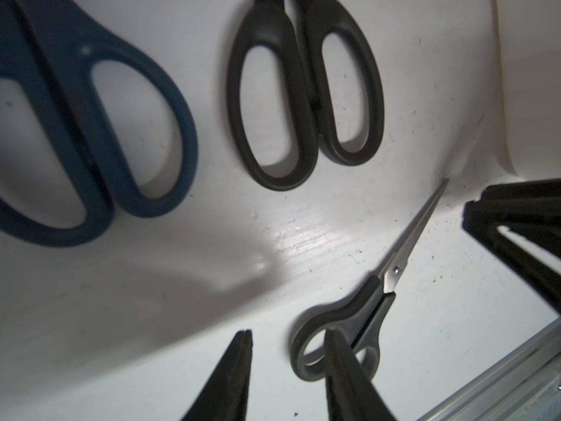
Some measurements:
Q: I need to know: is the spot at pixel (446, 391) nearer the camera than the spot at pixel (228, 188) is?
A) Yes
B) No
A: B
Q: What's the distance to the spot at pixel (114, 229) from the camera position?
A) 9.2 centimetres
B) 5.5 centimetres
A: A
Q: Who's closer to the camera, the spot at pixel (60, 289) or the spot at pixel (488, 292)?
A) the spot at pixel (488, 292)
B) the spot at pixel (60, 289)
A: B
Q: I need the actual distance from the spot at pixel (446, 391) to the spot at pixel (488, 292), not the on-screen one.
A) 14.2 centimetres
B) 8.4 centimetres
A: B
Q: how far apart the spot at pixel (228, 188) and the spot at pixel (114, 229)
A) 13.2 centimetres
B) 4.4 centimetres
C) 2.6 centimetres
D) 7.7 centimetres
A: B
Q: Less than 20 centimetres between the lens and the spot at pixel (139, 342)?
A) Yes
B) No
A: A
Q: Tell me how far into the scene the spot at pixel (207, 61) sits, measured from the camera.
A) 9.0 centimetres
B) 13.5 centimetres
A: A
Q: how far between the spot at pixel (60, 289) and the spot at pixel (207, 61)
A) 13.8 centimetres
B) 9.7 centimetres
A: B
